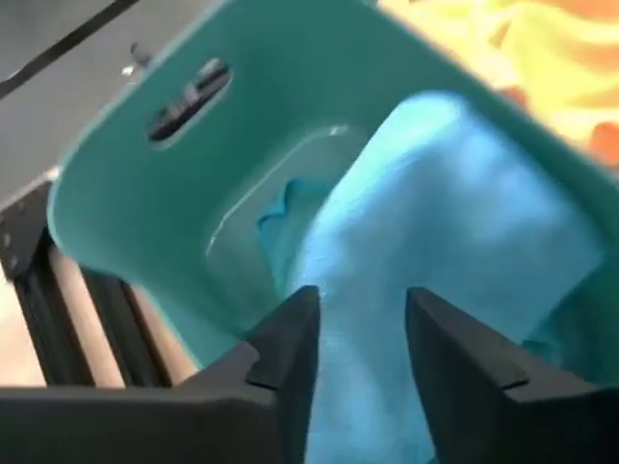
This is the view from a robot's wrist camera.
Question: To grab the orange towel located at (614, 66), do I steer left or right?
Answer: right

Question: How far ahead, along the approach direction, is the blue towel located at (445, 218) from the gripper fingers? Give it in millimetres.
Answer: 54 millimetres

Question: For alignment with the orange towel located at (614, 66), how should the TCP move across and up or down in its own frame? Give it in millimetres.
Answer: right: 169 millimetres; up: 67 millimetres

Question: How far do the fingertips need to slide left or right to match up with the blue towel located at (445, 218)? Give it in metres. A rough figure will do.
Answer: right: 0.03 metres

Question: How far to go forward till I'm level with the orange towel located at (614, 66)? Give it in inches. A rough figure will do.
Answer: 7 inches

